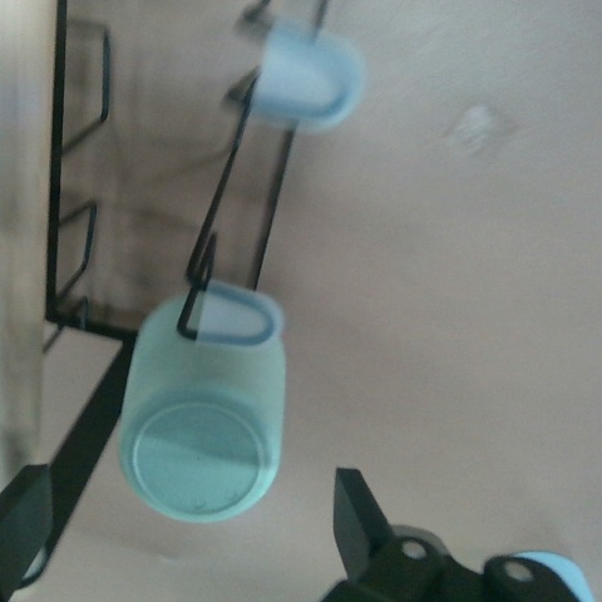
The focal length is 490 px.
I need the approach-axis distance from the fingertips to the holder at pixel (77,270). (in centimeters) No need to be exact. Close to 16 centimetres.
distance gripper fingertips→the mint green cup, in centimeters? No need to be exact. Around 2 centimetres, I'd say.
sideways + vertical offset from gripper axis to the holder
(in centimeters) No need to be exact. Shift it 9 centimetres to the left and 6 centimetres up.
